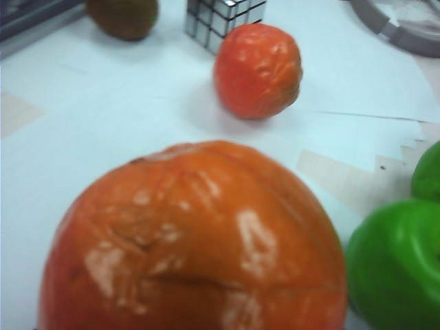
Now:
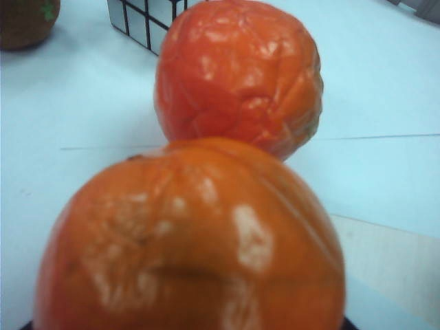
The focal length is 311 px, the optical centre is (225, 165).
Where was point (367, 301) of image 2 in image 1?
[314, 190]
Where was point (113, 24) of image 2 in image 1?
[186, 31]
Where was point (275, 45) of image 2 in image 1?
[277, 47]
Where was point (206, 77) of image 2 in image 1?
[242, 60]
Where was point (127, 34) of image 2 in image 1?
[194, 37]
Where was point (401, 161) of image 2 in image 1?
[353, 129]
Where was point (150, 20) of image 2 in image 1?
[211, 30]
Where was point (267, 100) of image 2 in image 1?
[270, 73]
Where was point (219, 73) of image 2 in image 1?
[249, 58]
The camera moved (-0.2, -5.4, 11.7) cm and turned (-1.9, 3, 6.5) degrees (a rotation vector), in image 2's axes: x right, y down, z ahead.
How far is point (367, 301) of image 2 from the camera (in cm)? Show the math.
Match in image 1: (314, 190)
Lens distortion: small
Without the rotation = (314, 190) rotated by (1.9, -3, -6.5) degrees = (298, 170)
Disparity in y = 170 − 301 = -131 px
Pixels from centre = 170 − 165 = 5 px
Depth = (focal length × move down − pixels from centre × move ahead) ÷ disparity = (311 × (-5.4) − 5 × 11.7) ÷ (-131) = (-1679.4 − 58.5) ÷ (-131) = -1737.9 ÷ (-131) = 13.3 cm
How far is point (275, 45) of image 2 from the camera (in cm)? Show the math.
Match in image 1: (277, 47)
Lens distortion: small
Without the rotation = (277, 47) rotated by (1.9, -3, -6.5) degrees = (247, 32)
Disparity in x = 247 − 275 = -28 px
Pixels from centre = 247 − 225 = 22 px
Depth = (focal length × move right − pixels from centre × move ahead) ÷ disparity = (311 × (-0.2) − 22 × 11.7) ÷ (-28) = (-62.2 − 257.4) ÷ (-28) = -319.6 ÷ (-28) = 11.4 cm
